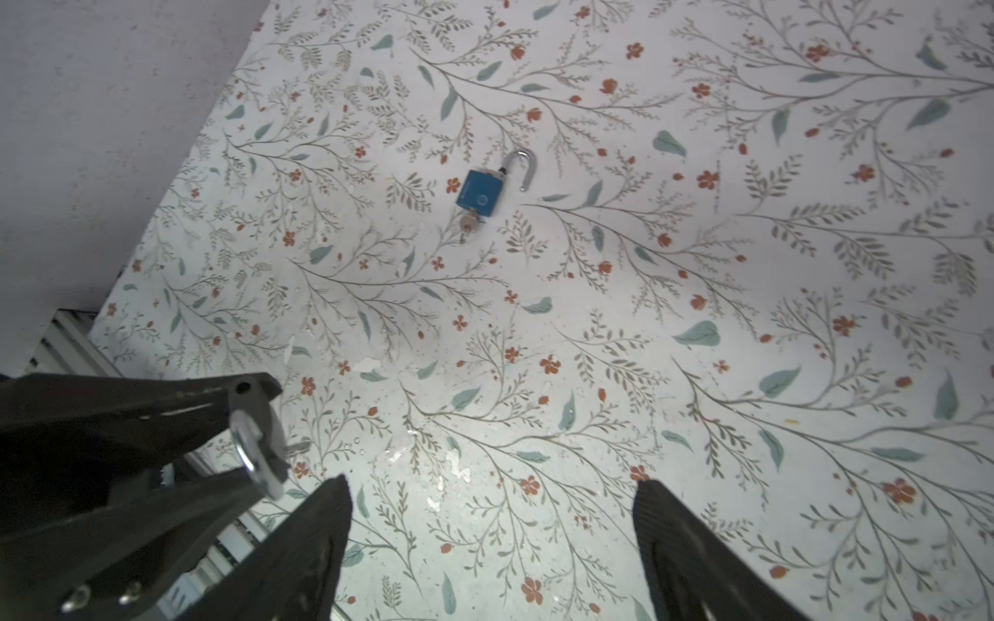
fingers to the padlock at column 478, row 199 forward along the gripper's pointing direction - 28.2 cm
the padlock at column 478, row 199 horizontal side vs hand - Left
